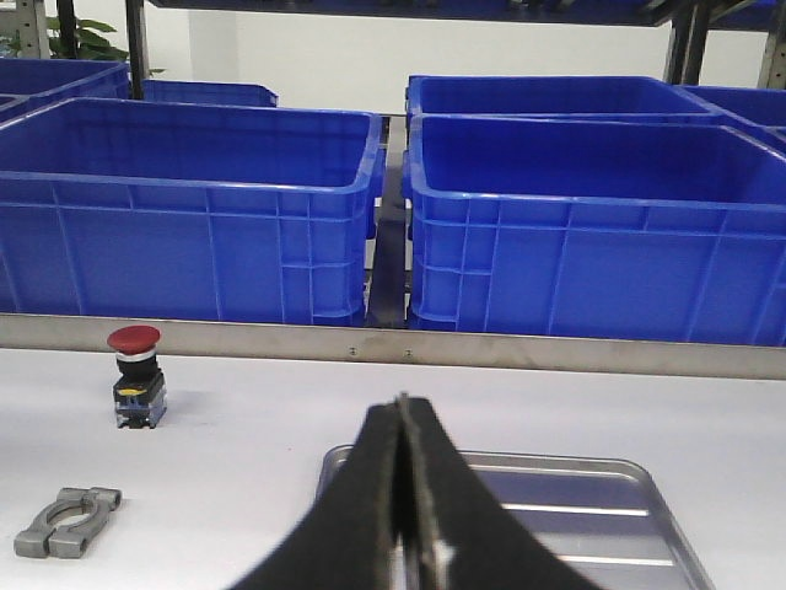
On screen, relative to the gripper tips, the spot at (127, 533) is lower.
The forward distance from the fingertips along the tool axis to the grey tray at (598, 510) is 23.2cm.
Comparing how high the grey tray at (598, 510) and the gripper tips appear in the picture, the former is lower.
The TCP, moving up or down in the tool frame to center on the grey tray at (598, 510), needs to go 21.7cm down.
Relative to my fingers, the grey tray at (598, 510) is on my right.
